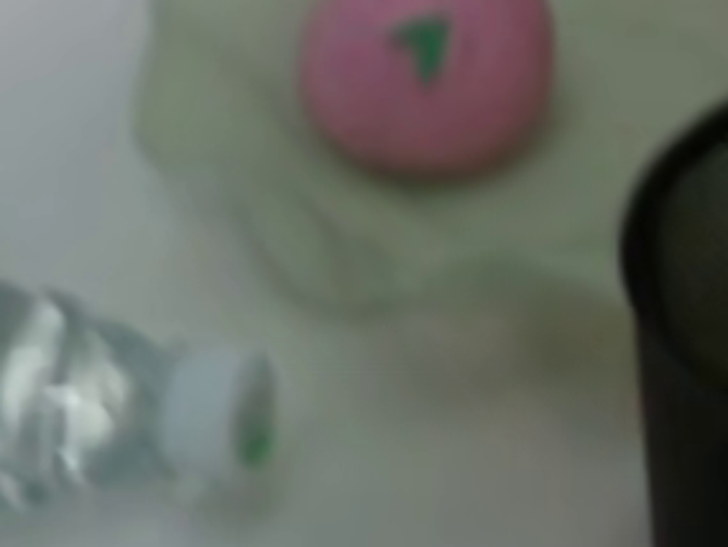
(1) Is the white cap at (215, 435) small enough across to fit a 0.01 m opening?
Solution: no
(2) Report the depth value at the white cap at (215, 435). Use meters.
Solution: 0.346 m
